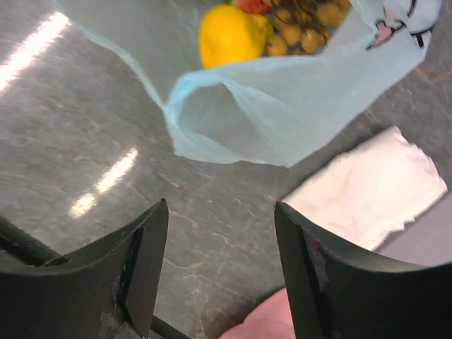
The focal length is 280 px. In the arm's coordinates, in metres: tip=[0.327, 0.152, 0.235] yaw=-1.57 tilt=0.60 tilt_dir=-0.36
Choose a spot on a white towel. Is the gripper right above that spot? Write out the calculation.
White towel: pixel (374, 187)
Going straight down, the gripper lands at: (181, 135)
Offset right in the picture ≈ 0.275 m
Offset up in the picture ≈ -0.085 m
Picture right, in the arm's axes = (cos(yaw), sin(yaw)) = (cos(-1.57), sin(-1.57)) = (0.001, -1.000)
Picture up, in the arm's axes = (-sin(yaw), cos(yaw)) = (1.000, 0.001)
Move = offset right * picture right + offset up * picture up = 0.275 * (0.001, -1.000) + (-0.085) * (1.000, 0.001) = (-0.085, -0.275) m
New position = tip + move = (0.327, 0.152) + (-0.085, -0.275) = (0.242, -0.123) m
Distance to move = sqrt((-0.085)^2 + (-0.275)^2) = 0.288 m
Lined up (within 0.02 m)? 0.288 >= 0.02, so no
